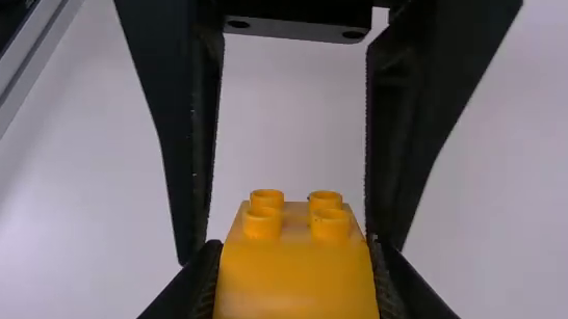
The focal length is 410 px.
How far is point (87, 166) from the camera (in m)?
0.317
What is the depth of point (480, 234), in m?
0.257
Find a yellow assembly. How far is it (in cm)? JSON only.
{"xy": [295, 290], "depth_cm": 7.7}
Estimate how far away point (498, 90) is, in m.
0.313
